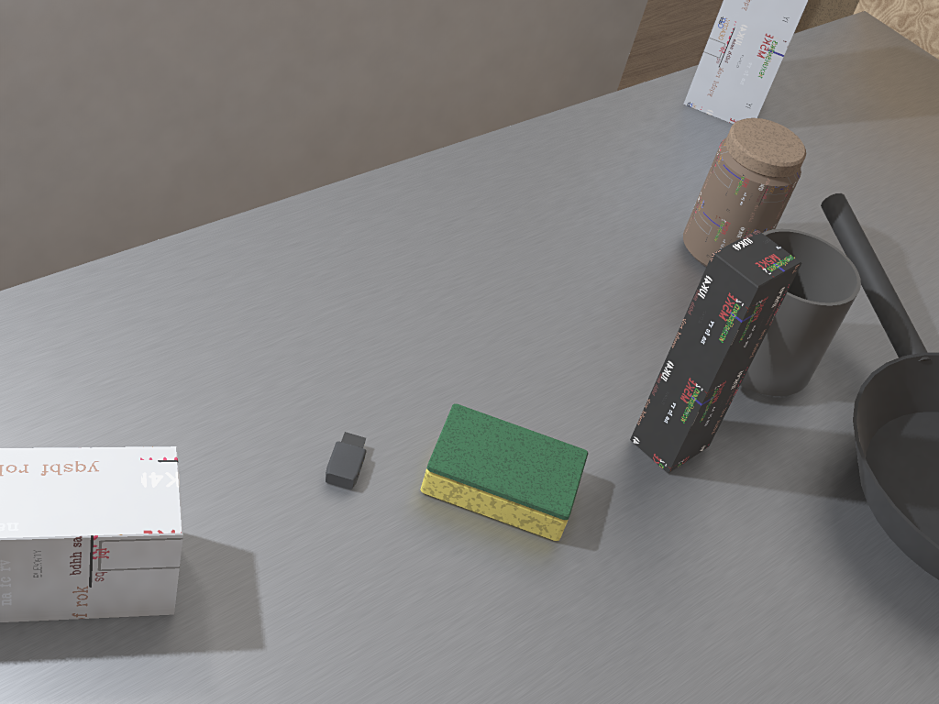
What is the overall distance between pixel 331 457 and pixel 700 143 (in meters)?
0.580

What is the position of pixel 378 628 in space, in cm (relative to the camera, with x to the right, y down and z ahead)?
(-5.6, 17.0, 82.4)

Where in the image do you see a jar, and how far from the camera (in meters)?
[745, 186], 1.093 meters

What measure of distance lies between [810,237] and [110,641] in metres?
0.607

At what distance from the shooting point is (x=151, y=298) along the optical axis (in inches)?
38.85

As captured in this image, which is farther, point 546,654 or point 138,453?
point 546,654

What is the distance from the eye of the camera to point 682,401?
934 mm

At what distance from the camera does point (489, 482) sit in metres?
0.889

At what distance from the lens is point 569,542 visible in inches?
35.67

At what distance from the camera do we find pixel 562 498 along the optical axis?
0.893m

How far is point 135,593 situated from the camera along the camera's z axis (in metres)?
0.776

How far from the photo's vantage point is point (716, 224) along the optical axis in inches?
44.35

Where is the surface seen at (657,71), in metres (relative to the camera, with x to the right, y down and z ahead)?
(0.433, -0.648, 3.099)

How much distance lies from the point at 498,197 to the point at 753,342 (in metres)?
0.330

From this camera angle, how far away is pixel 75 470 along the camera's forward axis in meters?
0.761

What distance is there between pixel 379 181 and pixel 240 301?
20.1 centimetres

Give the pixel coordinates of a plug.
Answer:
(346, 461)

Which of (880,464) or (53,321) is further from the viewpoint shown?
(880,464)

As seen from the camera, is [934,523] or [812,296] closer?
[934,523]
